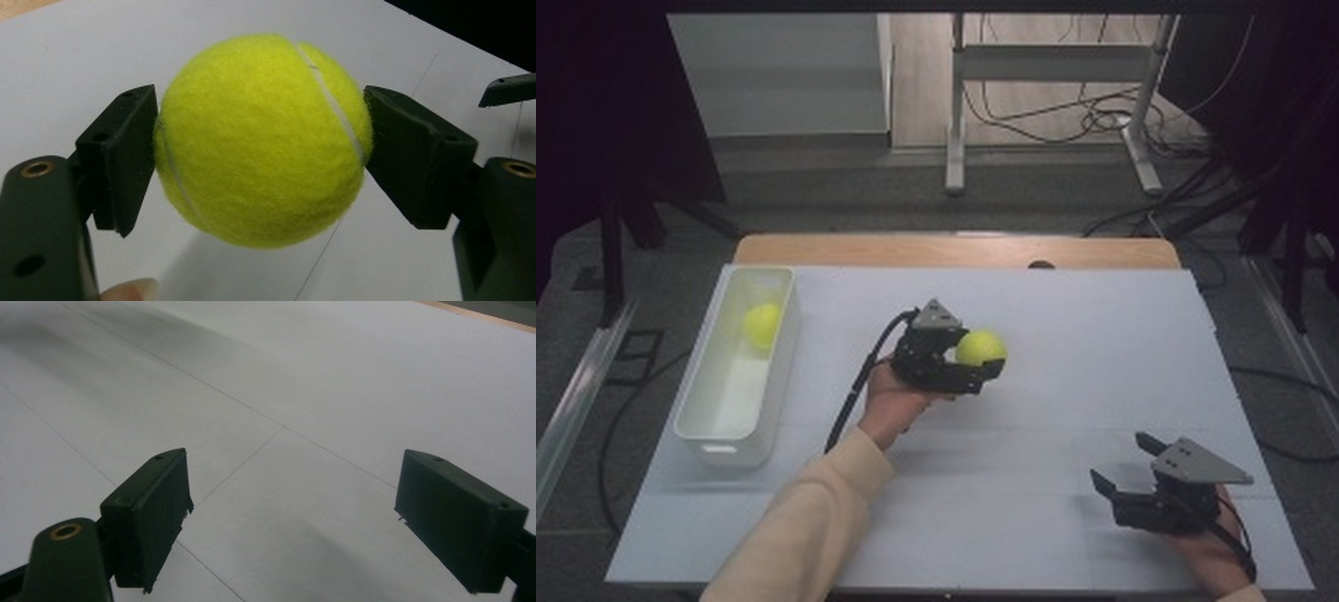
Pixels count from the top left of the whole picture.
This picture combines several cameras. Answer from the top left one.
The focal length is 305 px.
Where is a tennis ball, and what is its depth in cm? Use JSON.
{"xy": [263, 139], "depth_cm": 7.8}
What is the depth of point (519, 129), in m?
0.29
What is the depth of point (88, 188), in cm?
7.7
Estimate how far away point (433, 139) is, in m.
0.08
